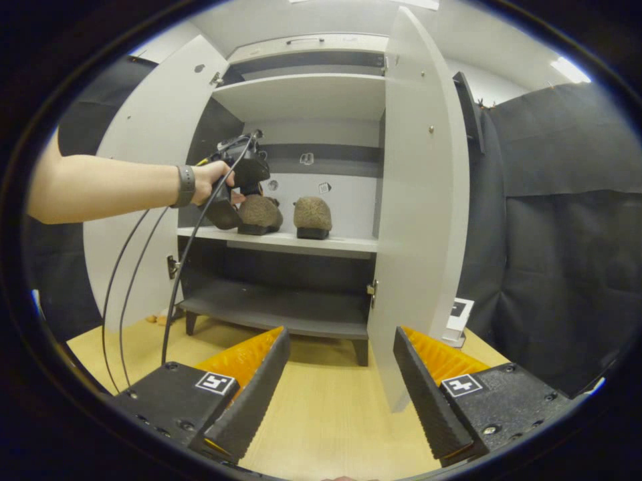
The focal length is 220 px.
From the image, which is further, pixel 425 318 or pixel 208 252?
pixel 208 252

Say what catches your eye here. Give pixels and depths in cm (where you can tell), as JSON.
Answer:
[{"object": "wooden floor", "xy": [328, 414]}, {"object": "shelf", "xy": [287, 240], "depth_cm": 39.3}]

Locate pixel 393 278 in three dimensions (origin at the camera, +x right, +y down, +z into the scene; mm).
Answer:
(92, 55, 256)

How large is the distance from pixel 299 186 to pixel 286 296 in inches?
14.67

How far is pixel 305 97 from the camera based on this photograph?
0.471 m

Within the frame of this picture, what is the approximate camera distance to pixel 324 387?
0.325 m

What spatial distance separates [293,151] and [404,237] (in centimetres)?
54.5

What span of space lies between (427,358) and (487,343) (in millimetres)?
1229

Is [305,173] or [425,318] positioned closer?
[425,318]

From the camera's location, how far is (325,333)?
36.7 cm

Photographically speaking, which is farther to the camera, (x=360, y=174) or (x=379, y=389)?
(x=360, y=174)

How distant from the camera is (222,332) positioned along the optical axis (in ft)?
1.636

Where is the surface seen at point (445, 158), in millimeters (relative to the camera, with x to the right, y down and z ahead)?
(93, -73, 132)

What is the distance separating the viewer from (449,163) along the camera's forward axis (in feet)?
0.422

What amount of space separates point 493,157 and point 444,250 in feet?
3.565

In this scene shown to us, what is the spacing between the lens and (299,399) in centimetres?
28.8

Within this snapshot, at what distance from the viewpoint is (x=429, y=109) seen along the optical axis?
151 millimetres

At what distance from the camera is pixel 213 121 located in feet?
1.555
